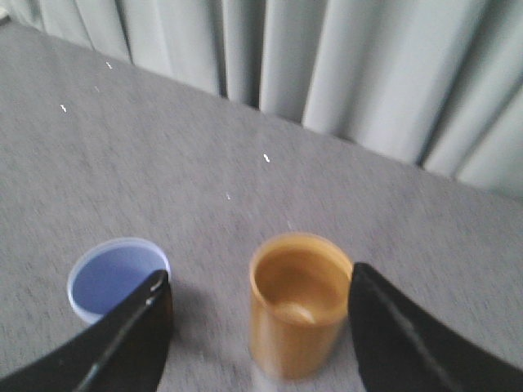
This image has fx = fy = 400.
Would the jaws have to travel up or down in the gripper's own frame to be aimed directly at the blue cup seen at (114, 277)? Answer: It's down in the gripper's frame.
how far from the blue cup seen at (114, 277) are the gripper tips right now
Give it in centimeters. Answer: 28.8 cm from the fingertips.
